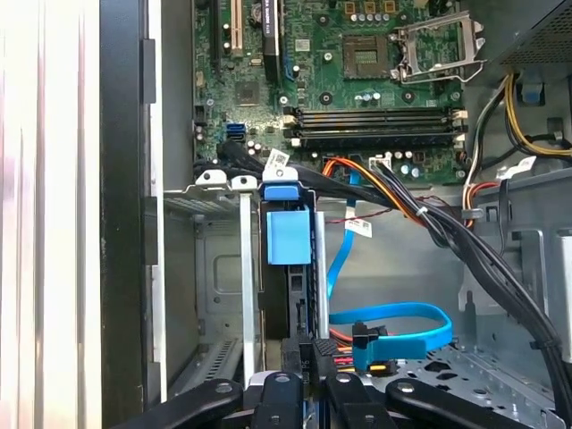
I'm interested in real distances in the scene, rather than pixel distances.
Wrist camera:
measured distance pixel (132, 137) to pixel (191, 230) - 16.3 cm.
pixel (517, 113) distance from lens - 33.0 cm.
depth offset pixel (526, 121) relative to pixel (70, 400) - 17.7 cm.
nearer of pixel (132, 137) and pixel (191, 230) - Pixel (132, 137).
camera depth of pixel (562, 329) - 17.1 cm.
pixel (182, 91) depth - 27.9 cm.
